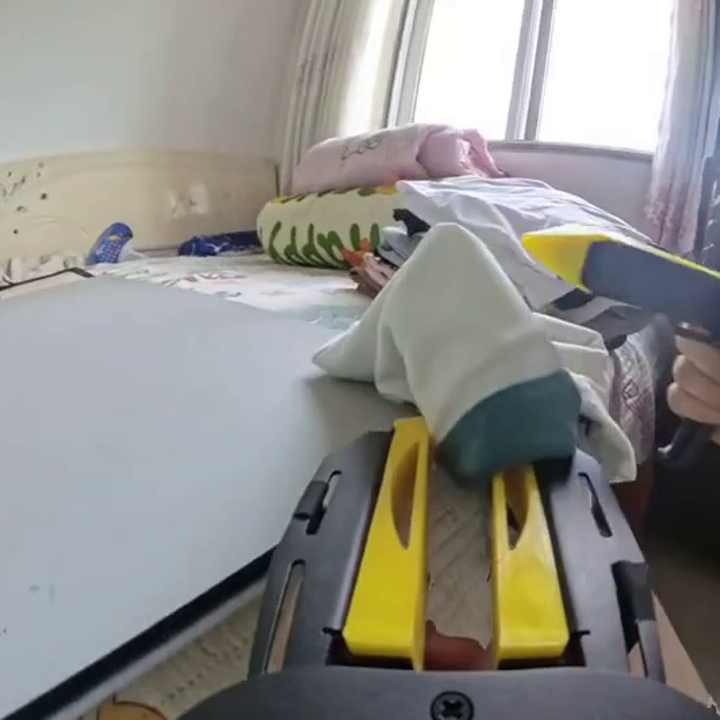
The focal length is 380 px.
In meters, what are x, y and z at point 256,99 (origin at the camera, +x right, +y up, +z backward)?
(-1.375, 3.038, -3.983)

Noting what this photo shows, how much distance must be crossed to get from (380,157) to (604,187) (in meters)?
1.41

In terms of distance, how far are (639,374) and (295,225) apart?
84.55 inches

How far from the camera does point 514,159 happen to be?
239.8 centimetres

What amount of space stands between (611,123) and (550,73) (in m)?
0.73

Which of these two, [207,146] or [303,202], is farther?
[207,146]

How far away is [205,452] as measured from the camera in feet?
0.97

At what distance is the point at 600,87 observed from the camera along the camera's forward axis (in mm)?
2140

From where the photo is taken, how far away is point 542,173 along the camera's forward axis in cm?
226.6

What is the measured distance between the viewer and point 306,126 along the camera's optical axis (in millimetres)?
3713

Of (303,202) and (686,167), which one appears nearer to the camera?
(686,167)

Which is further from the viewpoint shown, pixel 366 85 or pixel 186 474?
pixel 366 85

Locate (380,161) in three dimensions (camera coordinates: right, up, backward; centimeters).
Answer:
(7.2, 117.7, -214.9)

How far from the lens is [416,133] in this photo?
1.99m

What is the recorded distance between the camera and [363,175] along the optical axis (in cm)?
226.9

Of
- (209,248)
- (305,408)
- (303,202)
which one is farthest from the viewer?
(209,248)

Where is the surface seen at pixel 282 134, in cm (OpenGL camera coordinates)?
(-101.7, 259.1, -410.8)

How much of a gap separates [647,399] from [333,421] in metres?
1.24

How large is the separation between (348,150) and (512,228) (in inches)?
76.96

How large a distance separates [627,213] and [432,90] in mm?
2477

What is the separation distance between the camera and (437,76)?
10.616 ft

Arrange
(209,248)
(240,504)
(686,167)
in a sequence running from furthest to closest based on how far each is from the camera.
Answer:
(209,248), (686,167), (240,504)

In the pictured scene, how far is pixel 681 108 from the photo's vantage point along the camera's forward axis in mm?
1391
